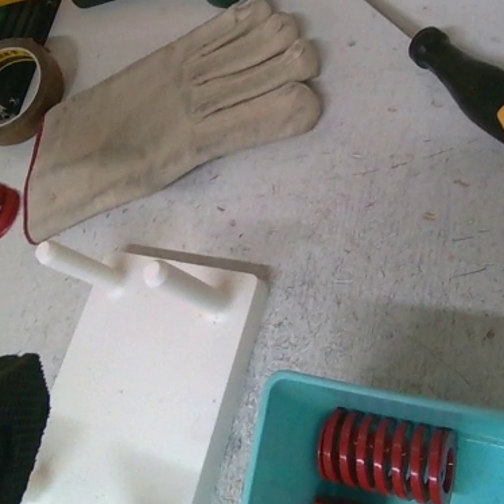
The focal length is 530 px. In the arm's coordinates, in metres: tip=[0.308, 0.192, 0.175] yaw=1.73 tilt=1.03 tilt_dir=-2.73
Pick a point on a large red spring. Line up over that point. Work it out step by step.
Large red spring: at (402, 458)
Where the gripper would land: (430, 434)
Error right in the picture ~ -0.011 m
Error up in the picture ~ -0.008 m
Picture right, in the arm's axes = (cos(yaw), sin(yaw)) = (cos(1.73), sin(1.73)) = (-0.159, 0.987)
Picture up, in the arm's axes = (-sin(yaw), cos(yaw)) = (-0.987, -0.159)
Move = error right * picture right + error up * picture up = -0.011 * (-0.159, 0.987) + (-0.008) * (-0.987, -0.159) = (0.010, -0.010) m
New position = tip + move = (0.308, 0.192) + (0.010, -0.010) = (0.318, 0.182) m
Distance to move = sqrt(0.010**2 + (-0.010)**2) = 0.014 m
Lined up to begin with (within 0.02 m)? 0.014 < 0.02, so yes
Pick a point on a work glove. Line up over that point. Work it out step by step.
Work glove: at (220, 93)
Where the gripper would land: (430, 434)
Error right in the picture ~ -0.111 m
Error up in the picture ~ 0.210 m
Picture right, in the arm's axes = (cos(yaw), sin(yaw)) = (cos(1.73), sin(1.73)) = (-0.159, 0.987)
Picture up, in the arm's axes = (-sin(yaw), cos(yaw)) = (-0.987, -0.159)
Move = error right * picture right + error up * picture up = -0.111 * (-0.159, 0.987) + 0.210 * (-0.987, -0.159) = (-0.190, -0.143) m
New position = tip + move = (0.308, 0.192) + (-0.190, -0.143) = (0.118, 0.049) m
Distance to move = sqrt((-0.190)**2 + (-0.143)**2) = 0.238 m
Lined up to begin with (within 0.02 m)? 0.238 >= 0.02, so no
